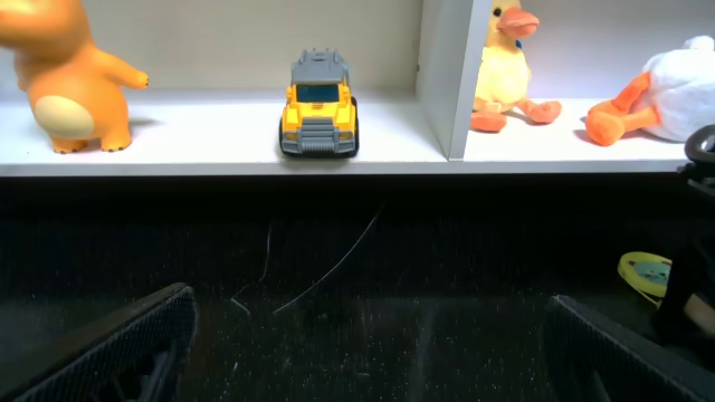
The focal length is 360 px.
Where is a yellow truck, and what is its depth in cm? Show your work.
Location: (318, 106)
Edges: (286, 103), (355, 103)
Apparent size = 355 − 286 = 69 px
True size ≈ 5.4 cm
Depth = focal length × true size ÷ apparent size = 360 × 5.4 ÷ 69 = 28.2 cm
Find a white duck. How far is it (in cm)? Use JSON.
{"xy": [670, 83], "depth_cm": 29.6}
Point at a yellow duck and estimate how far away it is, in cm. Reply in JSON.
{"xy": [503, 67], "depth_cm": 33.7}
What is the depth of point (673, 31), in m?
0.376
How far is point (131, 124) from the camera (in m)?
0.363
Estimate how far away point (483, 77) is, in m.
0.341
